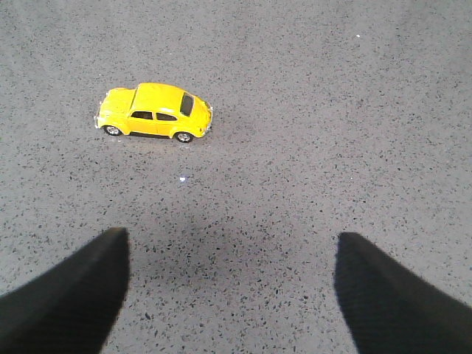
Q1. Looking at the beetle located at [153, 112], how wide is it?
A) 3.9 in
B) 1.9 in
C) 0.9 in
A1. B)

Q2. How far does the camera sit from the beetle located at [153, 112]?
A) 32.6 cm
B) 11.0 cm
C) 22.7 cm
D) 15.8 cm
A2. A)

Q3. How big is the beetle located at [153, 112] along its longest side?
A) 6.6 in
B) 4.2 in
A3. B)

